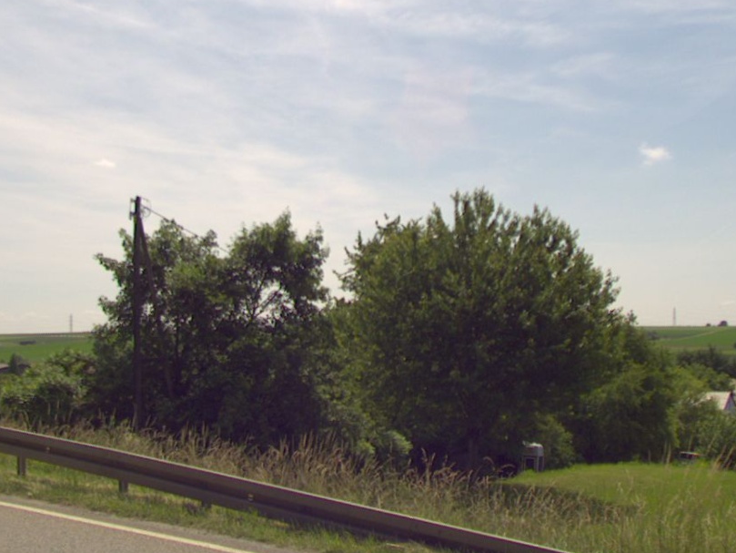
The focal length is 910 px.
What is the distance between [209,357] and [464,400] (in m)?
11.2

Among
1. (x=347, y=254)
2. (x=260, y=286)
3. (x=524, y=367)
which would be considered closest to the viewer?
(x=524, y=367)

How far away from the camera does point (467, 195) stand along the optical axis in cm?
2637

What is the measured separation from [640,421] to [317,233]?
4366 cm

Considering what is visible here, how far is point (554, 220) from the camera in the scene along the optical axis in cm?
2647

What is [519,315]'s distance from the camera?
79.6 feet

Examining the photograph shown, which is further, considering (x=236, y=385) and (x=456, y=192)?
(x=236, y=385)

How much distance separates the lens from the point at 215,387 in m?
31.6

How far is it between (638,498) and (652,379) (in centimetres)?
4768

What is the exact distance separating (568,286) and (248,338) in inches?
502

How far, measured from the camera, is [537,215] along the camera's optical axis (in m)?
26.6

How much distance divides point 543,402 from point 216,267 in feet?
47.3

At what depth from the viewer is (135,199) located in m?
33.4

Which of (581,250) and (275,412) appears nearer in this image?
(581,250)

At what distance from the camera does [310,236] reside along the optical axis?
36197 millimetres

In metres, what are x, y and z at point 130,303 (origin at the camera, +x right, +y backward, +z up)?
(-9.21, -34.59, -1.00)

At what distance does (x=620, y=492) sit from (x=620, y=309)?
5.73 m

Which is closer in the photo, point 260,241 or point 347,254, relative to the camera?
point 260,241

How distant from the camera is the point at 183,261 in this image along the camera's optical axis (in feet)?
125

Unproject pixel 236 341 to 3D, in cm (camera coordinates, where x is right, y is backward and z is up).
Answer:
(-473, -3245, -227)

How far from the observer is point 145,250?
33487 millimetres

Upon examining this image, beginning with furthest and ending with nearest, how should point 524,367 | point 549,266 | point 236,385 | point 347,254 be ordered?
point 347,254, point 236,385, point 524,367, point 549,266

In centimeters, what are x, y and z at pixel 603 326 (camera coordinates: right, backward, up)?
(602, -2380, -127)
